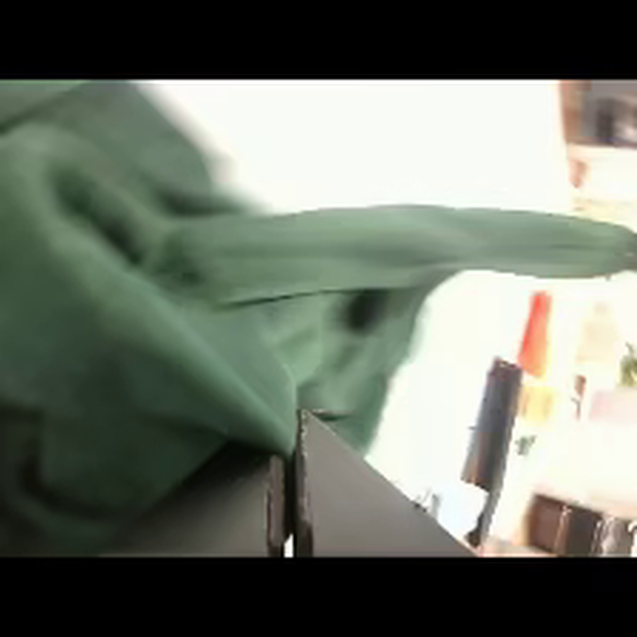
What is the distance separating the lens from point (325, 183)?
18.03 inches

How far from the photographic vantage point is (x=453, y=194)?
724 millimetres

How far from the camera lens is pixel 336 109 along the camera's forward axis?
0.455 m

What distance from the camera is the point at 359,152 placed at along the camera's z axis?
0.496 meters

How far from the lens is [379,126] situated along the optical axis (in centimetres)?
52.0
